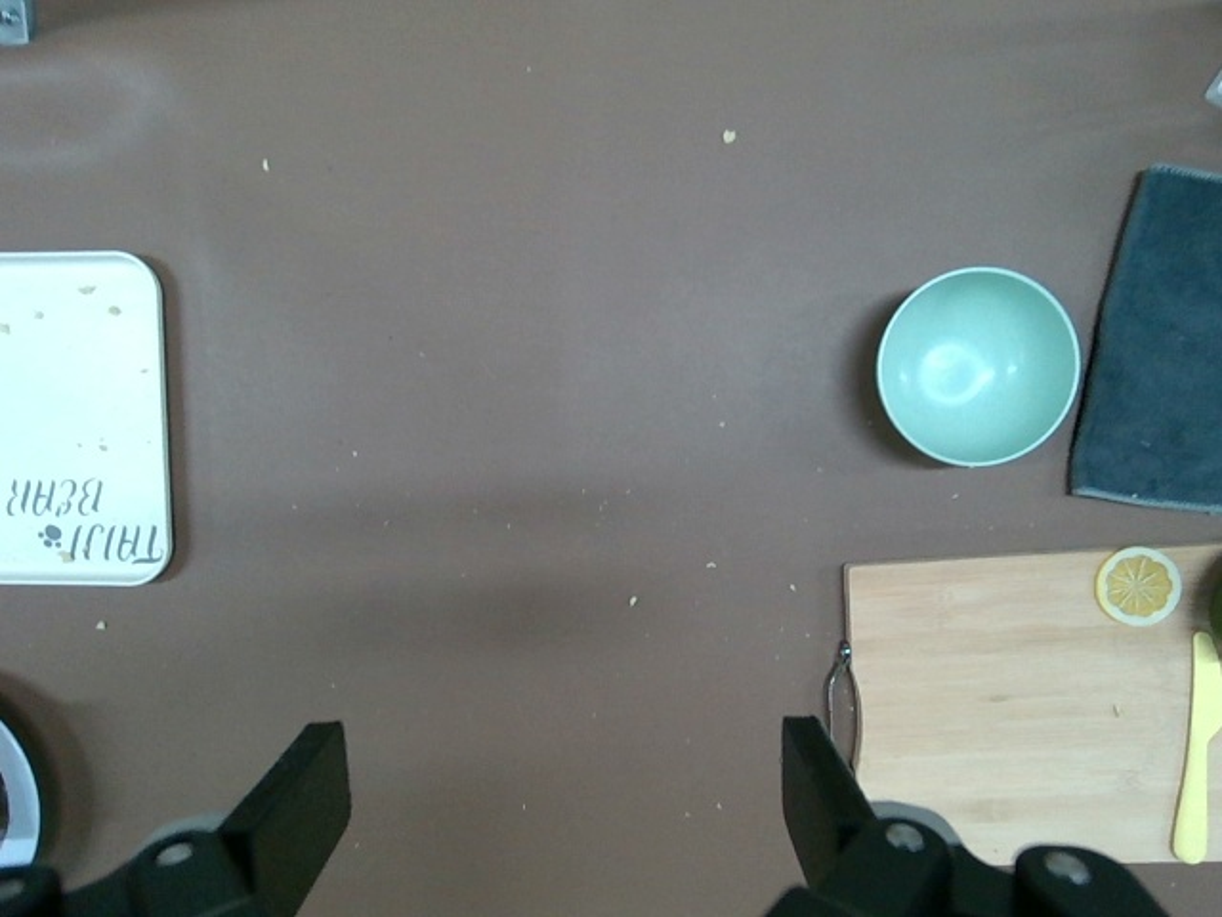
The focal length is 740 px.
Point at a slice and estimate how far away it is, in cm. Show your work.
Pixel: (1138, 587)
Edge pixels: (1096, 586), (1180, 586)
Span in pixels = 1180 - 1096 = 84 px
True span: about 6.0 cm
Distance = focal length * true span / span in pixels = 740 * 6.0 / 84 = 52.9 cm
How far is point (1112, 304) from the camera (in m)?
0.53
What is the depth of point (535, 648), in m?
0.58
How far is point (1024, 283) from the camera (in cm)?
49.4
